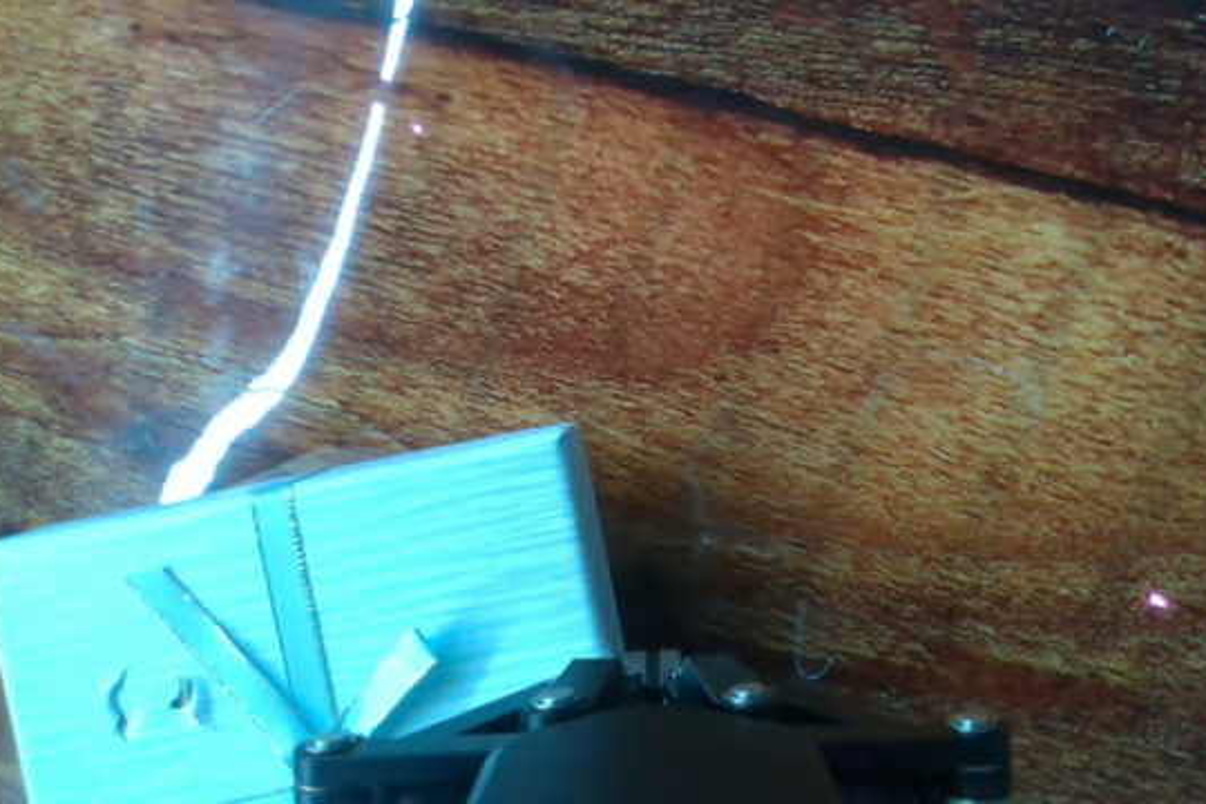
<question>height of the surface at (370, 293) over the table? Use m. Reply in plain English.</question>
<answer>Its height is 0.000m.</answer>
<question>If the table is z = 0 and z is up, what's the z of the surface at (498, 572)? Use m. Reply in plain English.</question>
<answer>Its height is 0.076m.</answer>
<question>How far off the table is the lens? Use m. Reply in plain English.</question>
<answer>The camera is at 0.296m.</answer>
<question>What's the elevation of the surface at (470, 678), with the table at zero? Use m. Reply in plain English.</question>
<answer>It's 0.080m up.</answer>
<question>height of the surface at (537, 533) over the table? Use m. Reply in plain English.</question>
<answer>It's 0.073m up.</answer>
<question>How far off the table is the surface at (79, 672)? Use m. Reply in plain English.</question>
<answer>Its height is 0.092m.</answer>
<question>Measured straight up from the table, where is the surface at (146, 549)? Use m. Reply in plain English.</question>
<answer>Its height is 0.089m.</answer>
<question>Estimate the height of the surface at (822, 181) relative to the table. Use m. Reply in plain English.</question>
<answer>It's 0.000m up.</answer>
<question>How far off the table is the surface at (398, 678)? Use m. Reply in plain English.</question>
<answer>Its height is 0.082m.</answer>
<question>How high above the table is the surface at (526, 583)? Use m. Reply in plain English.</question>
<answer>Its height is 0.076m.</answer>
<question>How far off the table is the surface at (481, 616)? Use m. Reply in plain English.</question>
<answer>Its height is 0.078m.</answer>
